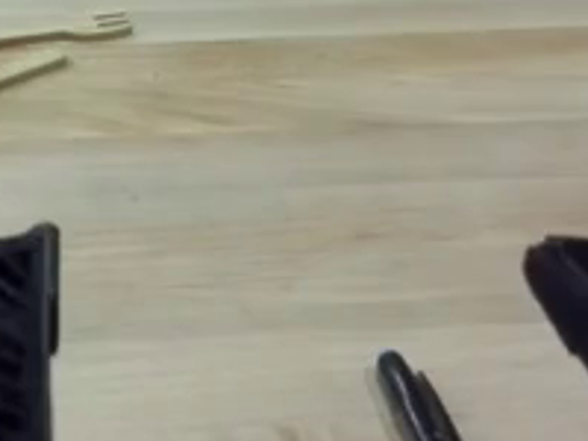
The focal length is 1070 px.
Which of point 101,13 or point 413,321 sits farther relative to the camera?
point 101,13

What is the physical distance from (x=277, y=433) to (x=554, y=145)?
207mm

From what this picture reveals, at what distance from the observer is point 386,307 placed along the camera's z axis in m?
0.417

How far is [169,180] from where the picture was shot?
45.7 centimetres

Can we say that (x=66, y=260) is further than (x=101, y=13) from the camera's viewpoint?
No

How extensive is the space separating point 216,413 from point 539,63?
273 millimetres

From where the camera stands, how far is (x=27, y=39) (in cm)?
52.6

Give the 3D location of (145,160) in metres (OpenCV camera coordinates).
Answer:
(-0.064, -0.026, 0.465)

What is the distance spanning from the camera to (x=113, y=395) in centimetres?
36.8

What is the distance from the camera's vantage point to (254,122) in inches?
19.41

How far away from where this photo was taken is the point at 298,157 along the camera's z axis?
1.568ft

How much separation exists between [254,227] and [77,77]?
0.426ft

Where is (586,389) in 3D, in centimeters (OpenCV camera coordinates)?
(9.6, 5.7, 39.9)

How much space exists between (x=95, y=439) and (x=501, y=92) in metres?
0.273

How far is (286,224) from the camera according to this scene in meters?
0.444

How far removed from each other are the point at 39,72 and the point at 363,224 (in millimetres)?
176

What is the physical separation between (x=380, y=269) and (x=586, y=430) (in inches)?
3.60

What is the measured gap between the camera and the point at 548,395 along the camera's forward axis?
1.296ft

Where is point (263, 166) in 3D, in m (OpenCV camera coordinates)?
(-0.014, -0.024, 0.470)

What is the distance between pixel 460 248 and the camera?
0.445m
